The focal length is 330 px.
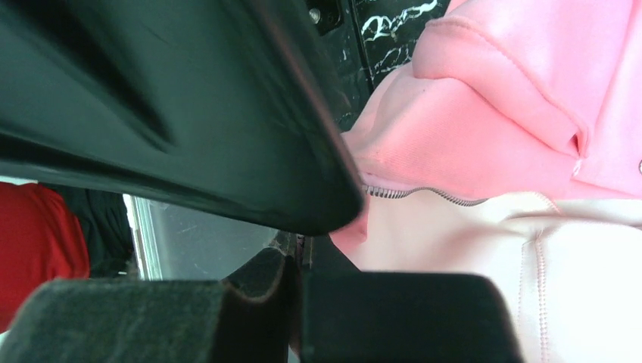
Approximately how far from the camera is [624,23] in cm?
24.7

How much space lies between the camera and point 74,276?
72.3cm

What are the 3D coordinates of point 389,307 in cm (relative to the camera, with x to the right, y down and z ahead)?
(0.7, 1.2, 3.2)

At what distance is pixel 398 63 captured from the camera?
1.222ft

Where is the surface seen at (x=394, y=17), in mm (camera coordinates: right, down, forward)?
(83, -191, 371)

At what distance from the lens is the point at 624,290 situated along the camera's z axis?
25.1cm

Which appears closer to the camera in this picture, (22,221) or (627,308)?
(627,308)

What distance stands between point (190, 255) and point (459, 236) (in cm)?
46.7

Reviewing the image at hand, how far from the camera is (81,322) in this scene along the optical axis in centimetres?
3.1

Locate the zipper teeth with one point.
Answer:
[404, 193]

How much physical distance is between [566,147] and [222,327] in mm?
307

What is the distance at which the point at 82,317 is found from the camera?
3.1 centimetres

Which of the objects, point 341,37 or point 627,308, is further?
point 341,37

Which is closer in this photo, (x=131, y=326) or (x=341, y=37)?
(x=131, y=326)

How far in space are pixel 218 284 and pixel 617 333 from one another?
342 mm

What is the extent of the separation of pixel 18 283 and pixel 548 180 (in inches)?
34.38

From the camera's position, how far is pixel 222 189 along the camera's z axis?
5.3 centimetres

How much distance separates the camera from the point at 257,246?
51.0 cm
